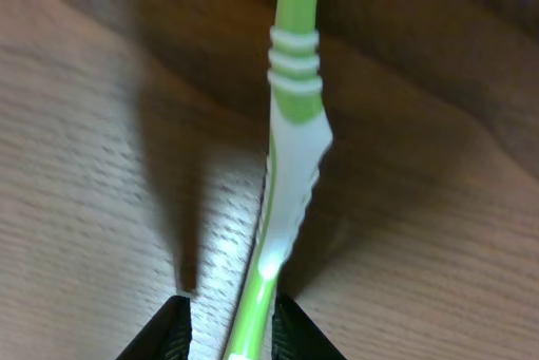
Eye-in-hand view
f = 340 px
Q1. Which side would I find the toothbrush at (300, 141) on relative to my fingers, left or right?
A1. right

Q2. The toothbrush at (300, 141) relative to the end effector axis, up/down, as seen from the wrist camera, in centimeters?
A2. up: 5.1 centimeters

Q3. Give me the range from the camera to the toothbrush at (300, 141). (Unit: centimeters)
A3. 6.9 centimeters

